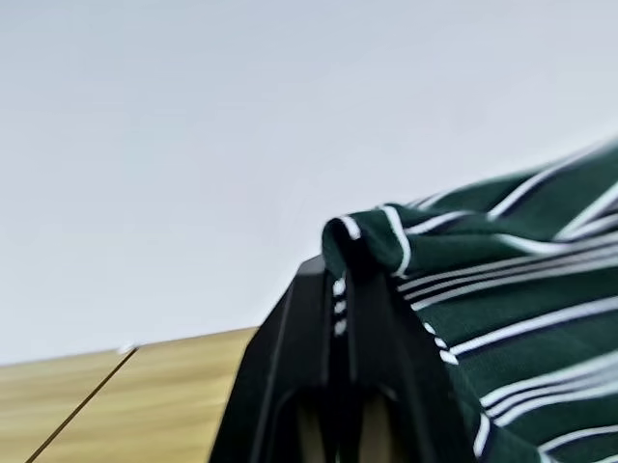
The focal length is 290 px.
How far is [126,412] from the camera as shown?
410 millimetres

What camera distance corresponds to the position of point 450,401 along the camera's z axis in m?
0.052

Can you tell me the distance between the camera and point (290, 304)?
0.218 feet
